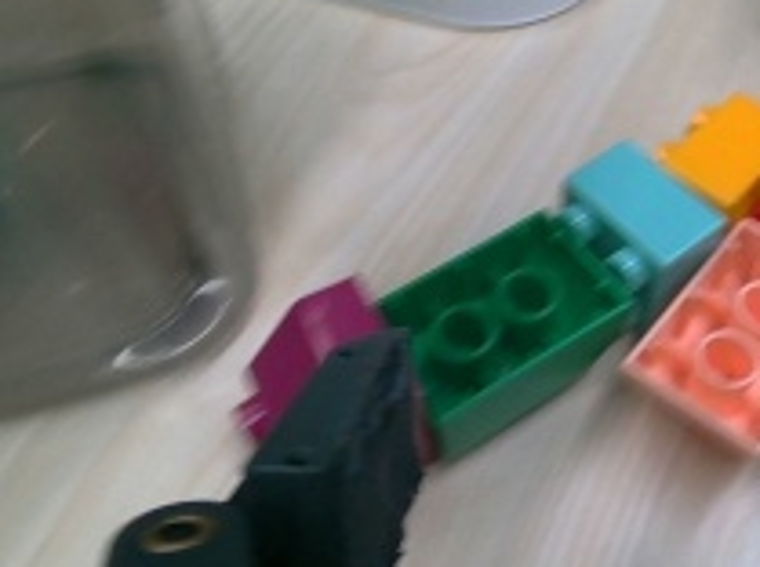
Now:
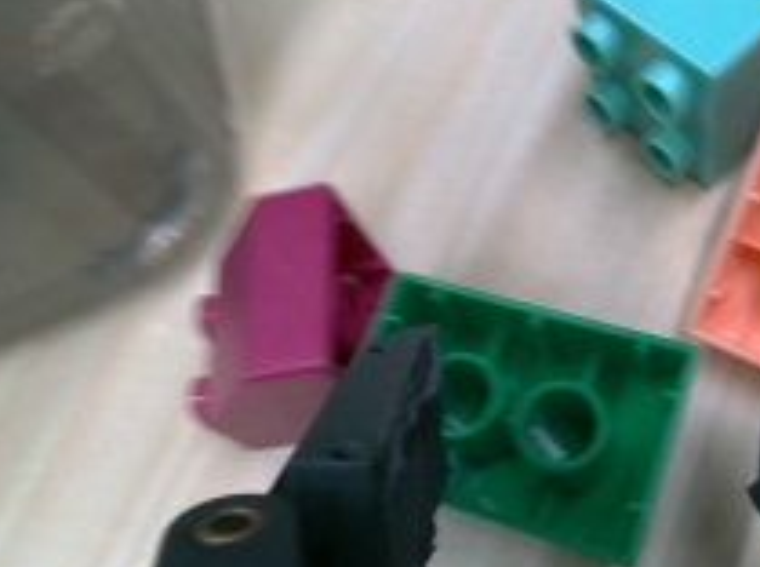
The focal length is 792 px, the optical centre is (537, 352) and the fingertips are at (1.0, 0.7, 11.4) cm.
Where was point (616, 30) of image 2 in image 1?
[592, 220]
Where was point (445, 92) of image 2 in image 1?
[438, 241]
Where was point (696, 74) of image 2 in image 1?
[650, 262]
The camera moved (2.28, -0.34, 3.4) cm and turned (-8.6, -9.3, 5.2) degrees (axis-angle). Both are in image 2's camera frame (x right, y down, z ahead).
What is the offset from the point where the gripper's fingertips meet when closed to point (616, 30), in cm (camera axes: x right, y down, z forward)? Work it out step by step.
Match in image 1: (592, 220)
Lens distortion: small
Corrected for the turn = (592, 220) rotated by (8.6, 9.3, -5.2) degrees = (710, 78)
Parallax in x = 710 - 616 = 94 px
Pixels from centre = 710 - 537 = 173 px
Depth = (focal length · move right - pixels from centre · move ahead) / parallax = (792 · 2.28 - 173 · 3.4) / 94 = (1805.76 - 588.2) / 94 = 1217.56 / 94 = 13.0 cm
Right of the camera = (x - centre x) · depth / focal length = (616 - 537) · 13.0 / 792 = 1.3 cm
Down from the camera = (y - centre y) · depth / focal length = (30 - 352) · 13.0 / 792 = -5.3 cm
From the fingertips = (right, down, depth) - fingertips = (1.3, -5.3, 13.0) - (1.0, 0.7, 11.4) = (0.3, -6.0, 1.6) cm
Between the fingers? no
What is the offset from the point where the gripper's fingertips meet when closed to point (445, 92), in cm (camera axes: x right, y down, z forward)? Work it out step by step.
Match in image 1: (438, 241)
Lens distortion: small
Corrected for the turn = (438, 241) rotated by (8.6, 9.3, -5.2) degrees = (551, 121)
Parallax in x = 551 - 445 = 106 px
Pixels from centre = 551 - 537 = 14 px
Depth = (focal length · move right - pixels from centre · move ahead) / parallax = (792 · 2.28 - 14 · 3.4) / 106 = (1805.76 - 47.6) / 106 = 1758.16 / 106 = 16.6 cm
Right of the camera = (x - centre x) · depth / focal length = (445 - 537) · 16.6 / 792 = -1.9 cm
Down from the camera = (y - centre y) · depth / focal length = (92 - 352) · 16.6 / 792 = -5.4 cm
From the fingertips = (right, down, depth) - fingertips = (-1.9, -5.4, 16.6) - (1.0, 0.7, 11.4) = (-2.9, -6.1, 5.2) cm
Between the fingers? no
